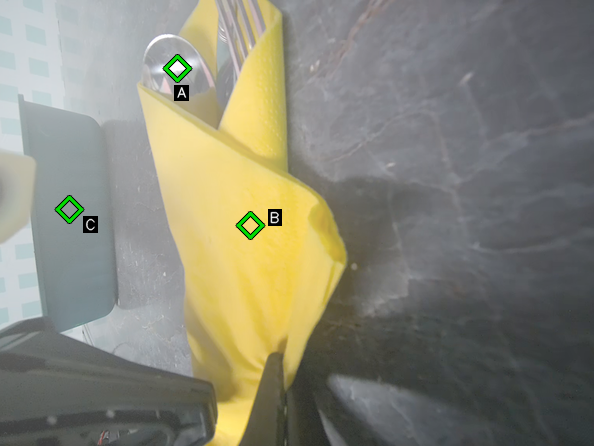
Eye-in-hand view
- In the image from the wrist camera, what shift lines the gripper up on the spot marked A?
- 1.9 inches left and 3.7 inches up in the tool frame.
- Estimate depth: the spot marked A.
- I'd estimate 4.6 inches.
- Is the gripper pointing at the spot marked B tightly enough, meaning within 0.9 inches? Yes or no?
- No
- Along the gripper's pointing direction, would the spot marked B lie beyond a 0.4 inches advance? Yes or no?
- Yes
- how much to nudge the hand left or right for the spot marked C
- About 8.5 inches left, I think.
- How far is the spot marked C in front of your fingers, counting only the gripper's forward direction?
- Around 7.1 inches to go.
